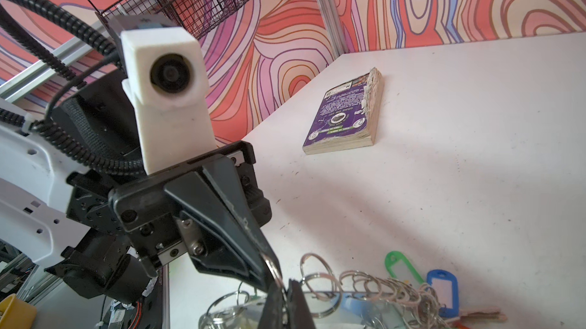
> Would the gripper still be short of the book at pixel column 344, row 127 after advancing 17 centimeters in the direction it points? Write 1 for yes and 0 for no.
1
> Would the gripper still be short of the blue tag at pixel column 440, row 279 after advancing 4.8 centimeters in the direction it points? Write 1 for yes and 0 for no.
1
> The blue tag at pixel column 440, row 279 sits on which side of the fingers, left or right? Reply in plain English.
In the photo, the blue tag at pixel column 440, row 279 is found to the right of the gripper.
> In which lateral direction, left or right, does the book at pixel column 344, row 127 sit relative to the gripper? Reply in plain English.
From the hand's current position, the book at pixel column 344, row 127 is to the right.
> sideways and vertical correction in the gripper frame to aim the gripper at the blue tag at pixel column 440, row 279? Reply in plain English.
The sideways and vertical offset from the gripper's axis to the blue tag at pixel column 440, row 279 is 14.7 centimeters to the right and 8.4 centimeters down.
